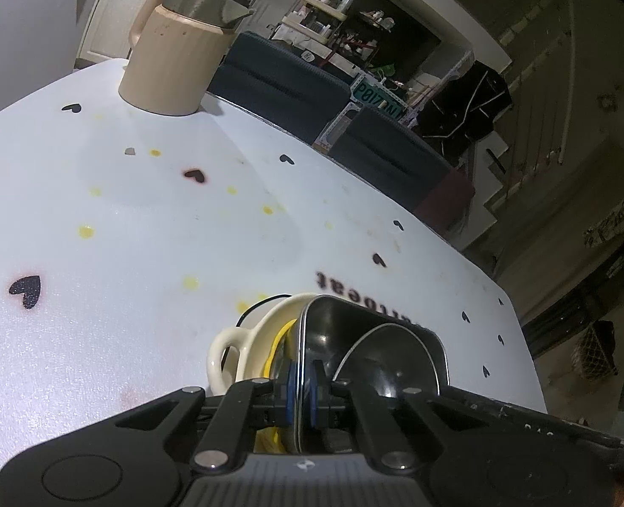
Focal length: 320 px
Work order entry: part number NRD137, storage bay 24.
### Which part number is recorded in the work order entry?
Part number NRD137

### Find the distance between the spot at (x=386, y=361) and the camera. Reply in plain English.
199 millimeters from the camera.

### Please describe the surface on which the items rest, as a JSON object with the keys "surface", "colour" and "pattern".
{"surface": "table", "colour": "white", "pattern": "dark hearts and small yellow spots"}

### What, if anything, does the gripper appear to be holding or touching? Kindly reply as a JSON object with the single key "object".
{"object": "shiny grey metal container"}

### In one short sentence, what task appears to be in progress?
The gripper appears to be handling a metal container at a stack of nested dishes.

